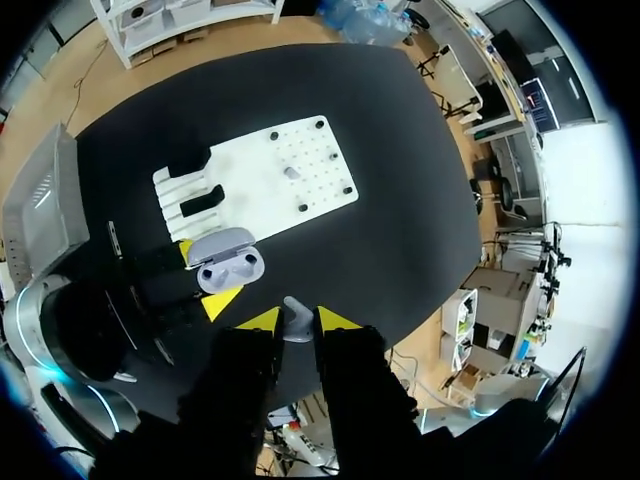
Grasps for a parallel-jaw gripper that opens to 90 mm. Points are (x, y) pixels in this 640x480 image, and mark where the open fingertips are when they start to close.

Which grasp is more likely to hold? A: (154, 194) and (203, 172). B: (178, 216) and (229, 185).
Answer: B

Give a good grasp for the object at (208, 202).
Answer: [[178, 213], [231, 191]]

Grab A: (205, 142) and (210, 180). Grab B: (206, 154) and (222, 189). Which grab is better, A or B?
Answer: A

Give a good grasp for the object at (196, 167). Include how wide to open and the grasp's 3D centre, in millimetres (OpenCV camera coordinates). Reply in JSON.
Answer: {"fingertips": [[189, 153], [196, 180]], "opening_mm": 46, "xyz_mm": [-164, -96, 261]}

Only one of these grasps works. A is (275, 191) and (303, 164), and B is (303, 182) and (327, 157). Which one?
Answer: A

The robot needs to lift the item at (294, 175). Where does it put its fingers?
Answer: [[280, 183], [297, 169]]

